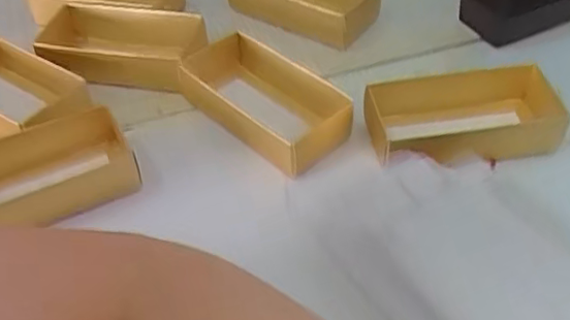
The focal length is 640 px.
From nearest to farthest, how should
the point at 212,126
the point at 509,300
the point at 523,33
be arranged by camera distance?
the point at 509,300, the point at 212,126, the point at 523,33

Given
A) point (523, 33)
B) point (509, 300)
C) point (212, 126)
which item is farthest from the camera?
point (523, 33)

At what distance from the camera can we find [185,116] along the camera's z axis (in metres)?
0.445

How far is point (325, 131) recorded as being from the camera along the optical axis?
409 millimetres

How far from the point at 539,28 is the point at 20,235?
0.403m

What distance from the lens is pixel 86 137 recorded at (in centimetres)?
41.3

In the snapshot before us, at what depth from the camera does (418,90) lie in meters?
0.424

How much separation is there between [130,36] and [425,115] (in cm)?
23.0

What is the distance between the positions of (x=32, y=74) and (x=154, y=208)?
6.29 inches

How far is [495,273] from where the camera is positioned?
1.012 feet

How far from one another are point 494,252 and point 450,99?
0.146m

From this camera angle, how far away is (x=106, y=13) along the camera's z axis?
1.628 ft

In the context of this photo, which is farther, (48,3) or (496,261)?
(48,3)

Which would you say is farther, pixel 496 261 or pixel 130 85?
pixel 130 85

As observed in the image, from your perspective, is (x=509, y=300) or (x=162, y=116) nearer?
(x=509, y=300)

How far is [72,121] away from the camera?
1.317ft

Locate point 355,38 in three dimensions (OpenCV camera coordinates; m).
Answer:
(0.055, -0.094, 0.502)

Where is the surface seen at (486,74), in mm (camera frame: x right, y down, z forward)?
(132, -56, 426)

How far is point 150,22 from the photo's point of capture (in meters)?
0.490

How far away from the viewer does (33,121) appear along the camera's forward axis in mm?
397

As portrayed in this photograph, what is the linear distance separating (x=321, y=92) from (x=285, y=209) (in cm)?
8.5

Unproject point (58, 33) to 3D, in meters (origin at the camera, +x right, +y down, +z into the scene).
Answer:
(-0.189, -0.105, 0.535)

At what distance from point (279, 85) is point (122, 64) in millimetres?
110
